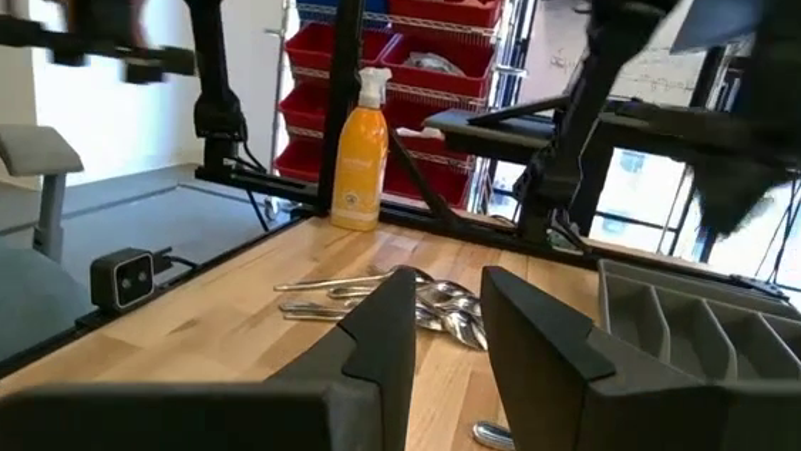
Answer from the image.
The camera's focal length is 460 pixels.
**Question:** Which side of the gripper, from the camera's view, would a correct description put the shiny handle @ (492, 436) on, left or right?
**Answer:** right

**Question:** Would a student be correct in claiming the camera is closer to the spoon @ (316, 285) than to the shiny handle @ (492, 436)?
**Answer:** no

**Question:** If my eyes are on the shiny handle @ (492, 436) and I'm where the camera is, should I glance left or right to spot the spoon @ (316, 285)?
**Answer:** left

